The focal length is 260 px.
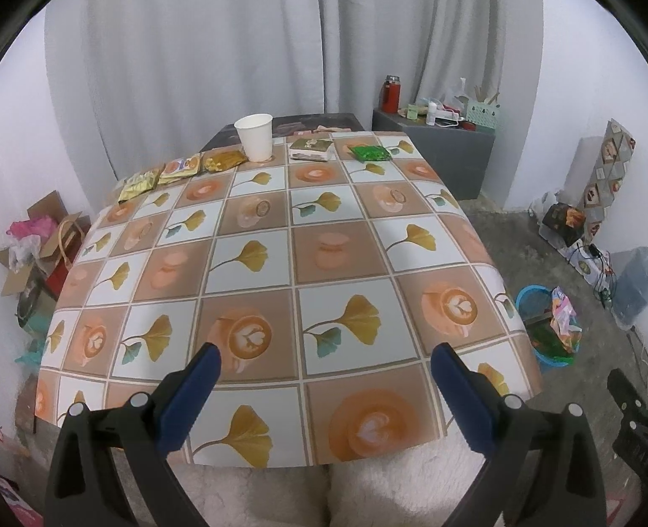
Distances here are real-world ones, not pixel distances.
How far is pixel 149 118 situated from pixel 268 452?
1.370 meters

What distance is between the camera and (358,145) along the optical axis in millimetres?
492

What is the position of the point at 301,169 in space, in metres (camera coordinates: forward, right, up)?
(0.431, -0.039, 0.163)

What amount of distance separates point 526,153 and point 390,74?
78.2 cm

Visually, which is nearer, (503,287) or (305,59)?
(503,287)

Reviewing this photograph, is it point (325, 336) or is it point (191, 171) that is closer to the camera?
point (325, 336)

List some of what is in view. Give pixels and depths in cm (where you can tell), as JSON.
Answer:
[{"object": "green packet", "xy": [368, 153], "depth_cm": 43.8}, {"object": "patterned cloth", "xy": [335, 257], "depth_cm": 27.6}, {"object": "flat box", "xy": [311, 149], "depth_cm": 44.2}, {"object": "white paper cup", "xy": [254, 137], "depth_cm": 42.2}, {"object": "white fleece blanket", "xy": [281, 498]}]

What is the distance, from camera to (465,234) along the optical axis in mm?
304

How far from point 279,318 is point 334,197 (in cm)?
20.6

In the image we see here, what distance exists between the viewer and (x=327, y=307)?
23.2 cm

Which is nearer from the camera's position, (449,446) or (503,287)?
(449,446)

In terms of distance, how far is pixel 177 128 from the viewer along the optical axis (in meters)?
0.973

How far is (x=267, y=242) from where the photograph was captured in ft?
0.980

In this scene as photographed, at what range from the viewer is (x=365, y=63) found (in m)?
0.854

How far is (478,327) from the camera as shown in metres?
0.205

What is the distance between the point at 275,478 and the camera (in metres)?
0.153

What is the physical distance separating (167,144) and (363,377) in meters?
1.336

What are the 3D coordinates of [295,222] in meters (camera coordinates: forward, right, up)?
(0.323, -0.036, 0.051)
